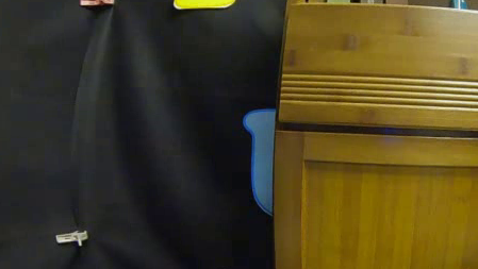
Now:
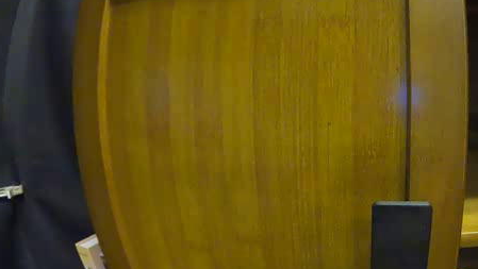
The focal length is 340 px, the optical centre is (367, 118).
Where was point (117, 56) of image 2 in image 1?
[314, 204]
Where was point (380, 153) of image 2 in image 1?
[475, 261]
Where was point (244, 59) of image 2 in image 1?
[410, 216]
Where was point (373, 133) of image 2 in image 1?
[473, 252]
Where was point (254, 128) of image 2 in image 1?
[412, 250]
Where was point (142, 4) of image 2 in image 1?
[335, 174]
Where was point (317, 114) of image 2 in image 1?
[447, 244]
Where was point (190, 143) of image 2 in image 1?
[369, 257]
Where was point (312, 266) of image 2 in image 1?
out of view
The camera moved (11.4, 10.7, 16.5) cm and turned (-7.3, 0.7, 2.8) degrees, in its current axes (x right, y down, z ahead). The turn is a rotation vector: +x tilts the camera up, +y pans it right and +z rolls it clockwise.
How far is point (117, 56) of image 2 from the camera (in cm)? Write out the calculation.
In image 1: (314, 204)
Lens distortion: too large to triangulate
Depth ≈ 18.2 cm
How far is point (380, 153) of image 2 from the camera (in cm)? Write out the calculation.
In image 1: (475, 261)
Lens distortion: too large to triangulate
Depth ≈ 18.6 cm
